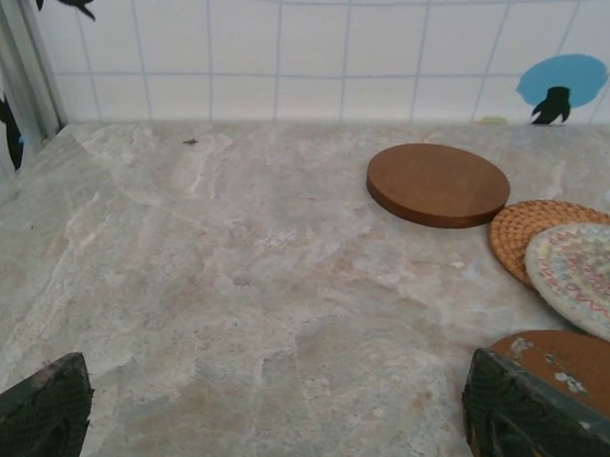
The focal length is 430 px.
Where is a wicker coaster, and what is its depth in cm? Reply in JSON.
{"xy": [520, 220], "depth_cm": 30.2}
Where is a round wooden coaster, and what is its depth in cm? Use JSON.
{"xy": [436, 186], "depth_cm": 33.0}
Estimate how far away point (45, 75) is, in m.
0.464
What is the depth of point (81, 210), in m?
0.334
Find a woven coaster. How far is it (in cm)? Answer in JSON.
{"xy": [572, 258], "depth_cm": 26.2}
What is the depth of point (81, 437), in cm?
9.2
